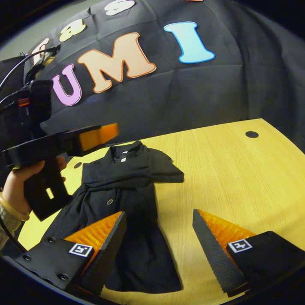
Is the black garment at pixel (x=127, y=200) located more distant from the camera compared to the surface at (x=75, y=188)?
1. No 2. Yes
1
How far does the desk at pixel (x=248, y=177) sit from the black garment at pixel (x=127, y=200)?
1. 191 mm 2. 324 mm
2
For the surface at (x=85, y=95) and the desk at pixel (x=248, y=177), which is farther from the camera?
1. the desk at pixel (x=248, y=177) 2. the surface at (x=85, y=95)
2
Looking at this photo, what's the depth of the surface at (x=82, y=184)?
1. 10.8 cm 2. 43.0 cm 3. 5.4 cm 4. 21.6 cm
2
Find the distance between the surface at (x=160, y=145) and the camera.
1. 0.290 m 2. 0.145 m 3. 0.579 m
3
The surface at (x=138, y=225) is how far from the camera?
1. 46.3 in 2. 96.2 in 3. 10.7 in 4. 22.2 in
3
